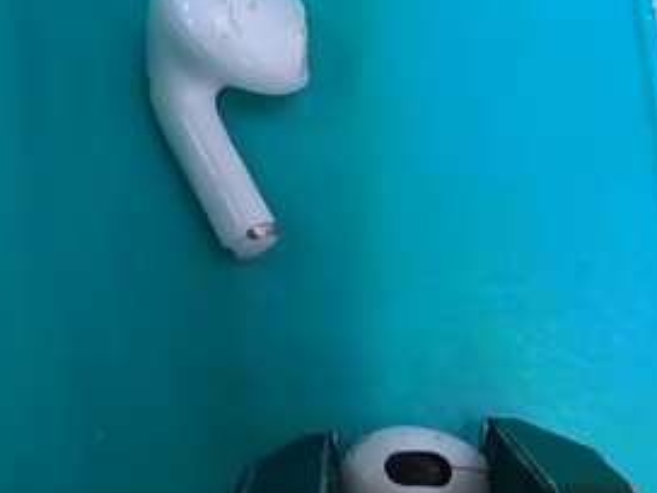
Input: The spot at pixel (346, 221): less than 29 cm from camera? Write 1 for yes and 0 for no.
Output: 1
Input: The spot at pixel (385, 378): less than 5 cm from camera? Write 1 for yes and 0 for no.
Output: 0
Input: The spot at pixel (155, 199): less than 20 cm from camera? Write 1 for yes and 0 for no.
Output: 1
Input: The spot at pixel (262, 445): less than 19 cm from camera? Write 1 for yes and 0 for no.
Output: 1
